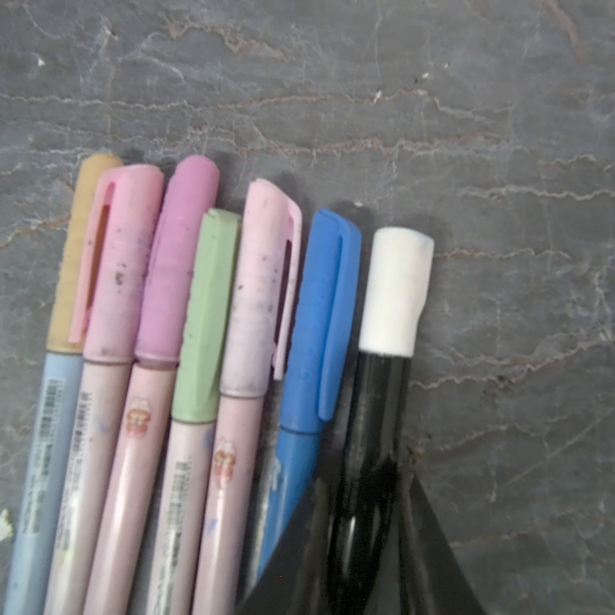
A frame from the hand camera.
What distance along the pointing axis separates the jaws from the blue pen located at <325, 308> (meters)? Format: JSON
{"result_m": 0.019}
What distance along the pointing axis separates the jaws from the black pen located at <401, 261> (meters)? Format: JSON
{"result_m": 0.024}
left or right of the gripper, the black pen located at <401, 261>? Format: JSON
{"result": "right"}
